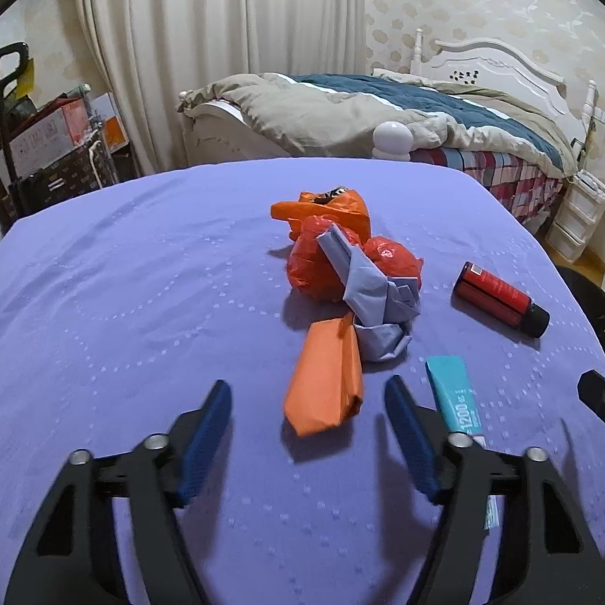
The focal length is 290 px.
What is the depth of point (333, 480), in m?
0.107
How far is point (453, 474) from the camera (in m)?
0.061
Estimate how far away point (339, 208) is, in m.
0.180
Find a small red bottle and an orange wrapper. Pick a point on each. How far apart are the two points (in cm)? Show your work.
Small red bottle: pixel (483, 288), depth ~ 15.4 cm
Orange wrapper: pixel (325, 391), depth ~ 10.9 cm
Difference in the image plane ~ 11.3 cm
Depth difference = 15.4 - 10.9 = 4.5 cm
Total distance = sqrt(difference in the image plane**2 + depth difference**2) = sqrt(11.3**2 + 4.5**2) = 12.2 cm
